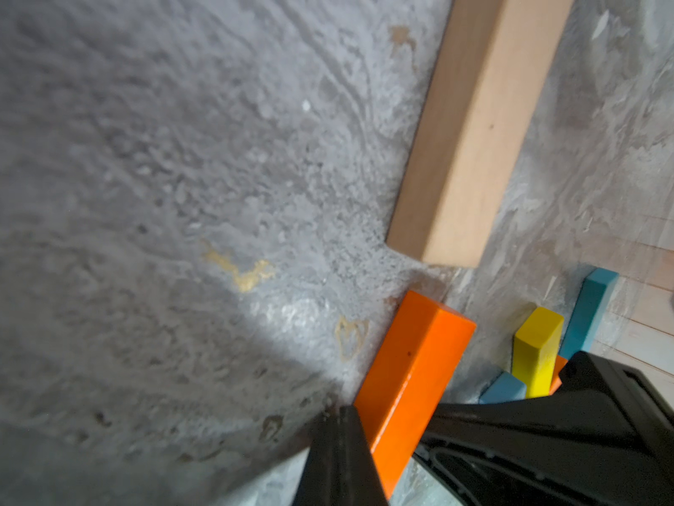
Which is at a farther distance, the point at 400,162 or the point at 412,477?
the point at 412,477

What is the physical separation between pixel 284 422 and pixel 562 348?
282 millimetres

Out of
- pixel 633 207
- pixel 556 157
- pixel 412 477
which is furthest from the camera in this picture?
pixel 633 207

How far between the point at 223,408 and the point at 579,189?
201 millimetres

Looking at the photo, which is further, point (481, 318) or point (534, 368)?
point (534, 368)

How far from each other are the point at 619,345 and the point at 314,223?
0.769 m

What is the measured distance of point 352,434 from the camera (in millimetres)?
76

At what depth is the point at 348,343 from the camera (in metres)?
0.088

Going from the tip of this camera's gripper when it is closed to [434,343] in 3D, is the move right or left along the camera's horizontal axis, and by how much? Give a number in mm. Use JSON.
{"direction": "right", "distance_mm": 30}

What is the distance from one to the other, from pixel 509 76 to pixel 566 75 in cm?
6.8

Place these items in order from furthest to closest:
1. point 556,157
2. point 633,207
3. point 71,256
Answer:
point 633,207, point 556,157, point 71,256

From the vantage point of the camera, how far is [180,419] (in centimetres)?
6.3

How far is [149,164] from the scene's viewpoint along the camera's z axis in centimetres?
4.6

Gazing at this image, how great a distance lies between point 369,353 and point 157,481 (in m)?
0.064

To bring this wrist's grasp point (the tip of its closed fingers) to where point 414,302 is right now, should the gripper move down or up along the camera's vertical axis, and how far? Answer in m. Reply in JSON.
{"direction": "up", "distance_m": 0.037}

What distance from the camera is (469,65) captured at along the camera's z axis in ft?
0.226

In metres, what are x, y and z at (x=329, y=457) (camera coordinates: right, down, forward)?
(-0.002, 0.047, 0.069)

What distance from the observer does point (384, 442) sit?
0.091 meters

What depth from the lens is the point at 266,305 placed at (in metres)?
0.067

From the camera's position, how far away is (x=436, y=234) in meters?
0.074

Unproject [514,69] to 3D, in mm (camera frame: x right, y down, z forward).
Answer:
(45, -43, 72)

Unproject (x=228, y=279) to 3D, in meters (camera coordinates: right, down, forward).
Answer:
(-0.023, 0.005, 0.060)

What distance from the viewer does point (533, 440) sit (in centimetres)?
9.8

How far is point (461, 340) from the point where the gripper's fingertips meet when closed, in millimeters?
49

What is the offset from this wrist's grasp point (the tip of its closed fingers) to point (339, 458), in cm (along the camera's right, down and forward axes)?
(0.0, -0.4, -2.4)

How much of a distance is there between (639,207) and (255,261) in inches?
14.21

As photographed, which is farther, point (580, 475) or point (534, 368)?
point (534, 368)
